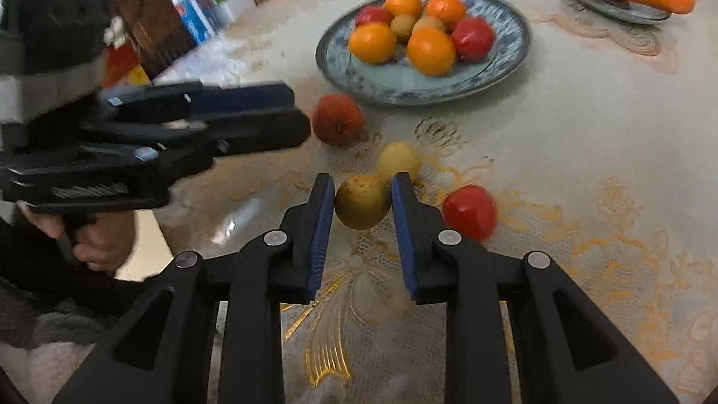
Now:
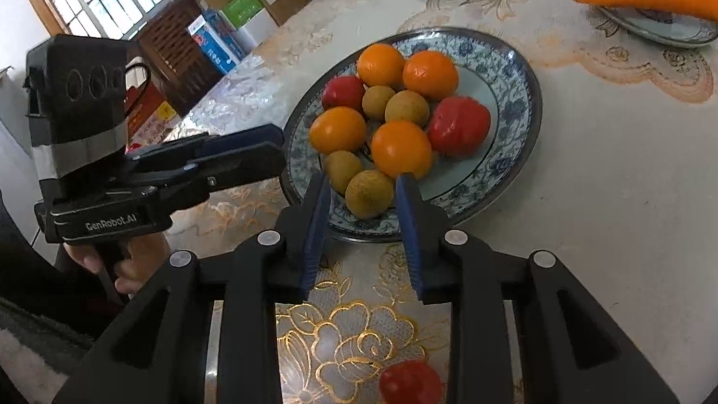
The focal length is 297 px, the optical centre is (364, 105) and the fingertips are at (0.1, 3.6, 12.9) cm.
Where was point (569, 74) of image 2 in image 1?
[546, 27]
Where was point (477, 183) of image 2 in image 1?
[487, 75]
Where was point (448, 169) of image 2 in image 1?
[463, 69]
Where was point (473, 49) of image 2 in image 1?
[475, 4]
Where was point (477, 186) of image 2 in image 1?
[488, 77]
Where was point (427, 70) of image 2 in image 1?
[446, 4]
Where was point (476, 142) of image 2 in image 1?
[486, 47]
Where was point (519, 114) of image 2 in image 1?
[514, 39]
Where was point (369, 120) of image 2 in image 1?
[399, 37]
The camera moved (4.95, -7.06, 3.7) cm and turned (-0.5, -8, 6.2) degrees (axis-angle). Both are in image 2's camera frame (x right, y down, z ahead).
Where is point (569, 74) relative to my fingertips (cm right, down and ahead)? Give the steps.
In image 1: (546, 27)
Lens distortion: too large to triangulate
Estimated depth ≈ 16.6 cm
Right of the camera ≈ 13.9 cm
Down from the camera ≈ -2.1 cm
Offset = (right, down, depth) - fingertips = (13.9, -2.1, 16.6) - (0.1, 3.6, 12.9) = (13.8, -5.7, 3.7) cm
Between the fingers? no
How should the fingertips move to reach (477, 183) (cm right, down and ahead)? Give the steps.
In image 1: (487, 75)
Lens distortion: too large to triangulate
Estimated depth ≈ 13.6 cm
Right of the camera ≈ 5.6 cm
Down from the camera ≈ 3.8 cm
Offset = (right, down, depth) - fingertips = (5.6, 3.8, 13.6) - (0.1, 3.6, 12.9) = (5.5, 0.2, 0.7) cm
Between the fingers? no
